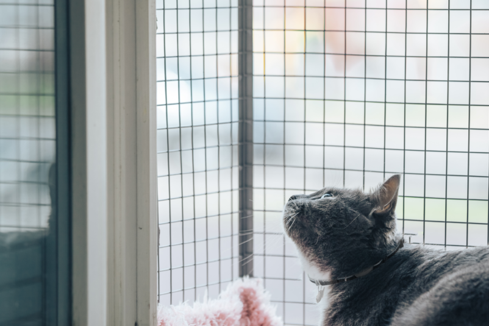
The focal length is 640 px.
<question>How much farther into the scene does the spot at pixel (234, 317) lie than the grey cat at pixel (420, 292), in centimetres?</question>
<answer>I'd say 16.6 centimetres.</answer>
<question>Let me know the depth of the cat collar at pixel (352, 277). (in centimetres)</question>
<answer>Roughly 68.7 centimetres.</answer>
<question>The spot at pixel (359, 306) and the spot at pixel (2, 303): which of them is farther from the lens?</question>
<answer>The farther one is the spot at pixel (359, 306).</answer>
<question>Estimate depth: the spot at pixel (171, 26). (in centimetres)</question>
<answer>Somewhere near 73.8 centimetres.</answer>
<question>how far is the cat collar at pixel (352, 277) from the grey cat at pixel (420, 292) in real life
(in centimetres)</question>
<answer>I get 9.4 centimetres.</answer>
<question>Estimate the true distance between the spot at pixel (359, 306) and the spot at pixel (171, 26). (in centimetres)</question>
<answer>I get 38.1 centimetres.</answer>
